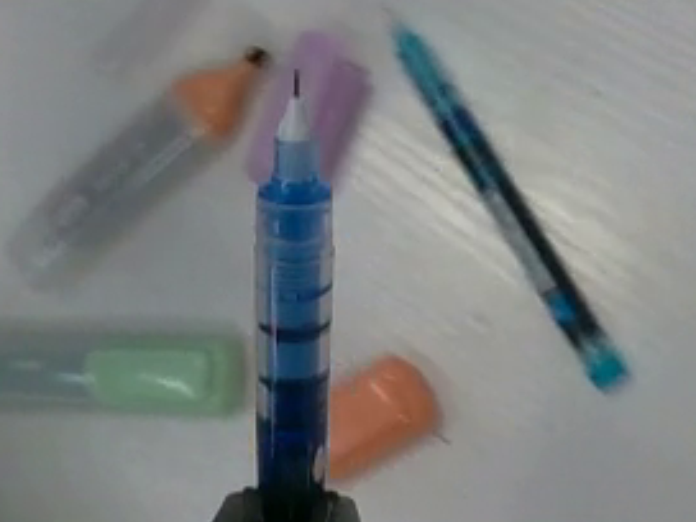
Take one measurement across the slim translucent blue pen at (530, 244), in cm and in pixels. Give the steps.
Actual size ≈ 12.2 cm
Edges: (393, 18), (616, 386)
Size in the image = √((616 - 393)² + (386 - 18)²) = 430 px
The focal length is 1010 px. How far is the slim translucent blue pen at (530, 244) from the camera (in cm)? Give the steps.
Depth = focal length × actual size / size in the image = 1010 × 12.2 / 430 = 28.7 cm
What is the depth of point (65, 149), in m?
0.323
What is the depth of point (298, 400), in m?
0.132
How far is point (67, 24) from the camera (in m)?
0.324
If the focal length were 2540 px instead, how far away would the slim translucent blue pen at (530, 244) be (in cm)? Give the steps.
Depth = focal length × actual size / size in the image = 2540 × 12.2 / 430 = 72.1 cm
